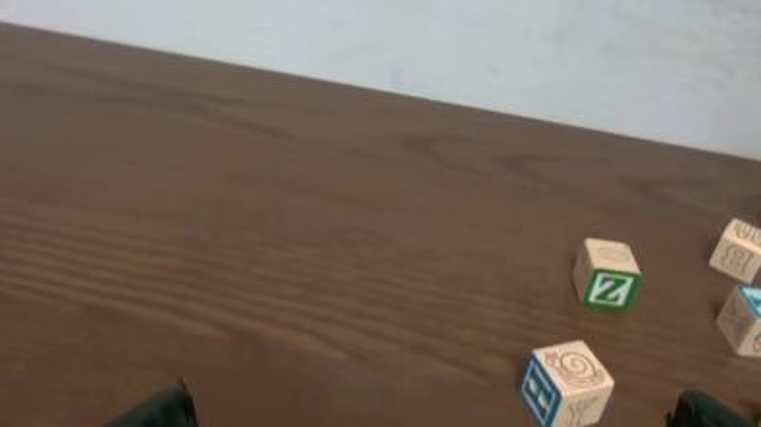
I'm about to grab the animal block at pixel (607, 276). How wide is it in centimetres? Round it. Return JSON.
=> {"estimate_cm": 4}
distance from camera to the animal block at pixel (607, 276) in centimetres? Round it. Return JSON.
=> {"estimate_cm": 37}
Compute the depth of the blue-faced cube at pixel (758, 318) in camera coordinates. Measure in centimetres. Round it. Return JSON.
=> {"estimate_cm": 35}
